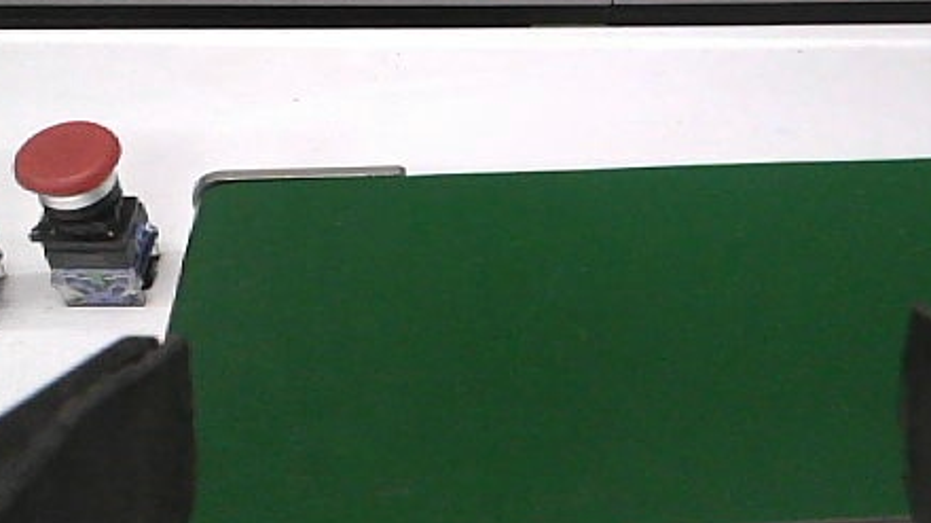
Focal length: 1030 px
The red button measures 3.7cm across.
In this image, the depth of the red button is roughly 40.2cm.
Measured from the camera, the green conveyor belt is 34.6cm away.
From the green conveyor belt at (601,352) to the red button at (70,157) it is 21.9cm.
